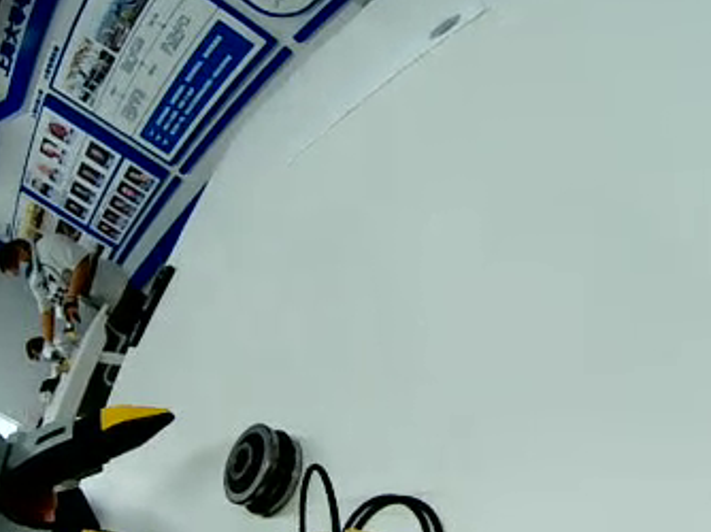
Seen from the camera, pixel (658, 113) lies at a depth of 14.8 centimetres.
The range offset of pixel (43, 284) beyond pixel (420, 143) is 176.8 centimetres.
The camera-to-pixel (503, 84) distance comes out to 25.7 centimetres.
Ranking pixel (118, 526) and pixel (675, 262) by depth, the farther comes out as pixel (118, 526).
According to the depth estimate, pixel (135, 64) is 213.2 centimetres from the camera.
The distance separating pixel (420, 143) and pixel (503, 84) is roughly 6.9 centimetres.
